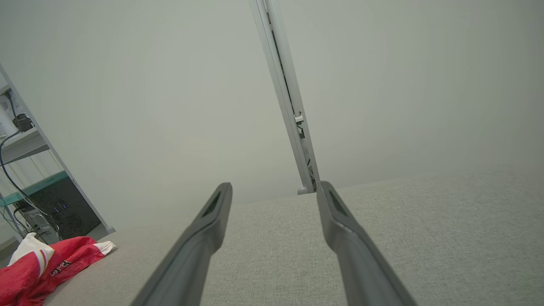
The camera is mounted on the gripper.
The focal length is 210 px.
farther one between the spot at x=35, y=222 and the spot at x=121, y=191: the spot at x=35, y=222
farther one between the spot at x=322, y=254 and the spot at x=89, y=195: the spot at x=89, y=195
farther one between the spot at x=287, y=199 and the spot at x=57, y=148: the spot at x=57, y=148
